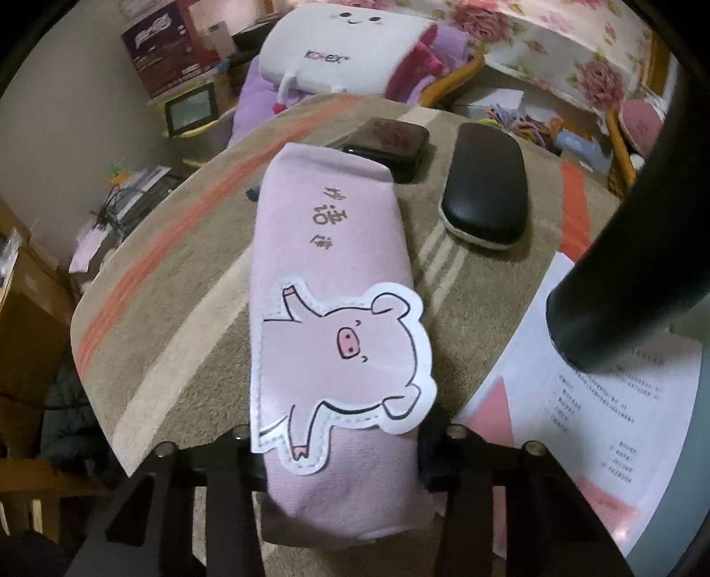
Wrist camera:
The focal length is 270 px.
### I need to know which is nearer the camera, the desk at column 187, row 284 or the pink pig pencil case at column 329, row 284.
the pink pig pencil case

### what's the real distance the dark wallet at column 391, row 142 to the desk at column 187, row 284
0.187 metres

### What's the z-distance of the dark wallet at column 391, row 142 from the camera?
0.188 metres

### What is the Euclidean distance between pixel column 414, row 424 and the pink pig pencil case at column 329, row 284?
0.058 metres

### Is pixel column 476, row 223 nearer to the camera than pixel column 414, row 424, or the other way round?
pixel column 414, row 424

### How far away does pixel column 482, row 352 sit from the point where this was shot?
0.127 metres

